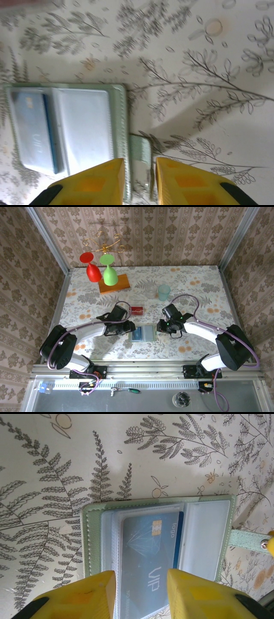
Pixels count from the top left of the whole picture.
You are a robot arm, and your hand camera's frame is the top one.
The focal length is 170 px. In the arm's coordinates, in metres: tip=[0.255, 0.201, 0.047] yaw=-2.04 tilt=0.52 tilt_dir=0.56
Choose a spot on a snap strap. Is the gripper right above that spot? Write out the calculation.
Snap strap: at (140, 151)
Spot straight below the gripper: (161, 141)
Error right in the image ≈ -0.018 m
Error up in the image ≈ -0.011 m
Image right, in the arm's axes = (cos(yaw), sin(yaw)) = (cos(-2.04), sin(-2.04)) = (-0.452, -0.892)
Image up, in the arm's axes = (-sin(yaw), cos(yaw)) = (0.892, -0.452)
Move = error right × image right + error up × image up = -0.018 × (-0.452, -0.892) + (-0.011) × (0.892, -0.452) = (-0.002, 0.021) m
Target = tip + move = (0.255, 0.201) + (-0.002, 0.021) = (0.253, 0.222) m
Distance to move = √((-0.002)² + 0.021²) = 0.021 m
Lined up (within 0.02 m)? 0.021 ≥ 0.02, so no
